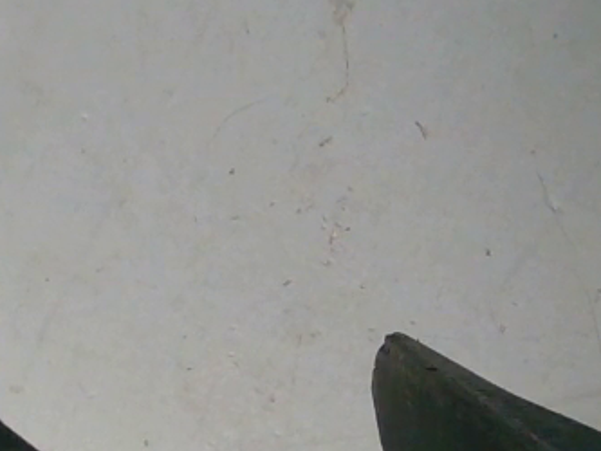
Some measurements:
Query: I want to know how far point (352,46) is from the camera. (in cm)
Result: 31.5 cm
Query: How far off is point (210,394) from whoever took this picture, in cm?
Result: 36.1 cm
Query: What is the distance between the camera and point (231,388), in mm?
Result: 358 mm
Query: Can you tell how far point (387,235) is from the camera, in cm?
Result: 32.7 cm
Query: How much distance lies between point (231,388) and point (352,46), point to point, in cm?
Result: 16.0 cm
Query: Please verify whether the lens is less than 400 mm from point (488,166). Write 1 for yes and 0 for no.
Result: 1
